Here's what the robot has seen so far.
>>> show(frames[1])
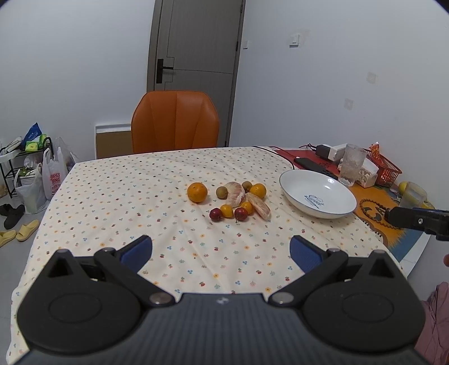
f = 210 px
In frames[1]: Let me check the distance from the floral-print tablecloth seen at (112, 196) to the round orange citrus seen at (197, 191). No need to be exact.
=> Approx. 20 centimetres
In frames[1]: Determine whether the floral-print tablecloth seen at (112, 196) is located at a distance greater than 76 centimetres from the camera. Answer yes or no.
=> No
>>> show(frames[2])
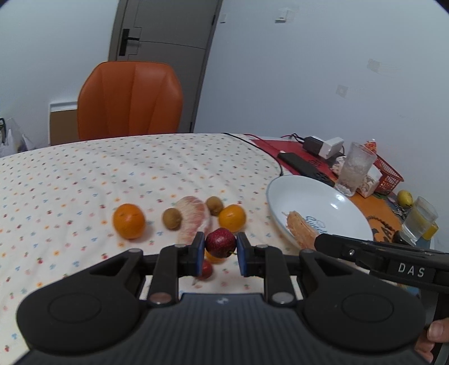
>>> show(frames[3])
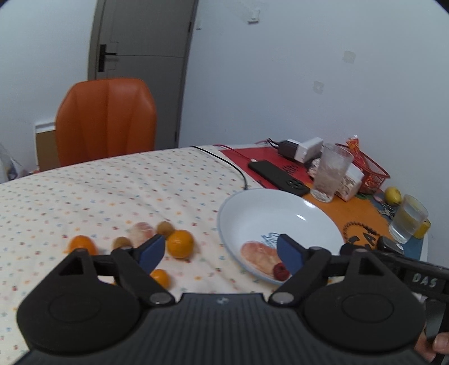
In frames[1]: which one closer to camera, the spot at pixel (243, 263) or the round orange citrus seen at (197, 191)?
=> The spot at pixel (243, 263)
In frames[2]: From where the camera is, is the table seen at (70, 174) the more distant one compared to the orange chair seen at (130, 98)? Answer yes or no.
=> No
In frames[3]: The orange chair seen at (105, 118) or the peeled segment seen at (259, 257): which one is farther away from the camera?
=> The orange chair
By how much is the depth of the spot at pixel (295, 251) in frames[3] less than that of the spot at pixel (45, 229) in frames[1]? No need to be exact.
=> 18 centimetres
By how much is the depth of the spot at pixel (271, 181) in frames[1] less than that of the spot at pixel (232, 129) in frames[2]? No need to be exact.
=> 94 centimetres
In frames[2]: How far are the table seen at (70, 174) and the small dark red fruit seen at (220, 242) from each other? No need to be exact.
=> Approx. 32 centimetres
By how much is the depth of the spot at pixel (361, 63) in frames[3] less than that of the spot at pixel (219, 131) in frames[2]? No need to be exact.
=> 112 centimetres
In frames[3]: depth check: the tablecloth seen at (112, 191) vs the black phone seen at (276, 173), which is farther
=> The black phone
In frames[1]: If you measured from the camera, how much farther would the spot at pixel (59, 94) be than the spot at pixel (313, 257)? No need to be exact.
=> Approx. 122 centimetres
